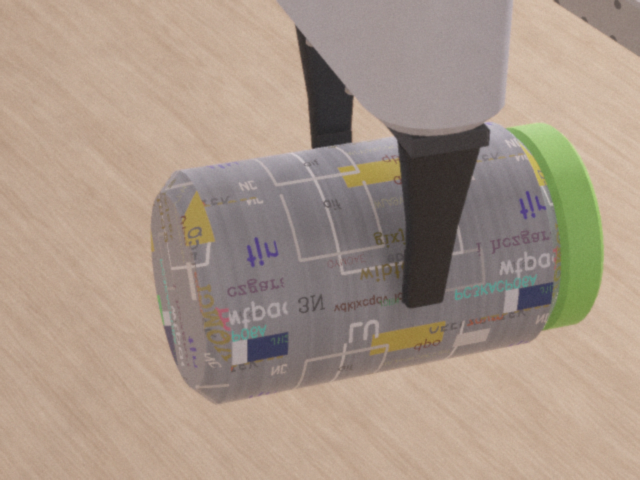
From this vantage point, how far off is the jar at (333,258)? 1.7 feet.
Camera-to-pixel (182,262) range? 1.8 feet.
Checking: how far is pixel (515,86) from my camera right now? 7.8 feet.
the depth at pixel (248,148)? 7.5 feet.
What is the distance between pixel (322,304) and pixel (311,391), measured point to point? 4.7 feet.
How far from the camera would you say pixel (311,391) is? 6.4 feet.
depth from camera for pixel (249,124) 7.6 feet.
